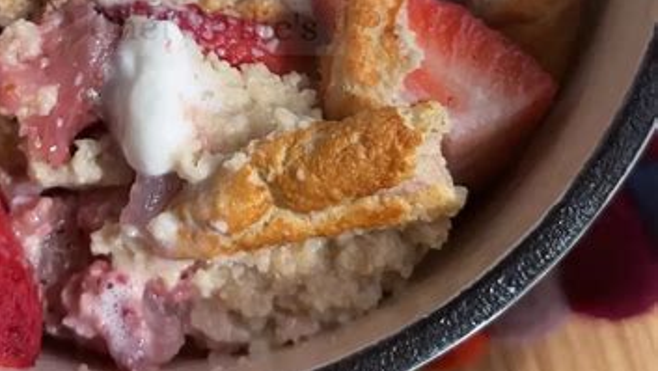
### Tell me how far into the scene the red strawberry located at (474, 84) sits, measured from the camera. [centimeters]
33

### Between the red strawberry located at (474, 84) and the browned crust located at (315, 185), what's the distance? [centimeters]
4

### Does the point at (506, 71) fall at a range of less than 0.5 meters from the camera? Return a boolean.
true

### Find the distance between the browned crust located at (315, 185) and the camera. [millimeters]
309

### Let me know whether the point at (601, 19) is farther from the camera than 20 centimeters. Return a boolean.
true

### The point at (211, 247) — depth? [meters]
0.32

